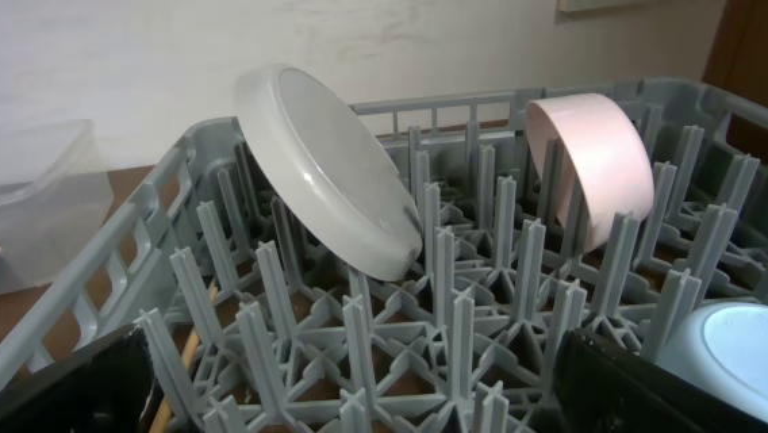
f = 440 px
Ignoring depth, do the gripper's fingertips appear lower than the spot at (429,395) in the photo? no
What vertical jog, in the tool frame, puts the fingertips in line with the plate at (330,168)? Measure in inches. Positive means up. -1.1
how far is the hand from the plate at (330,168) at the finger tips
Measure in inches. 7.1
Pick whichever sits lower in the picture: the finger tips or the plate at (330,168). the finger tips
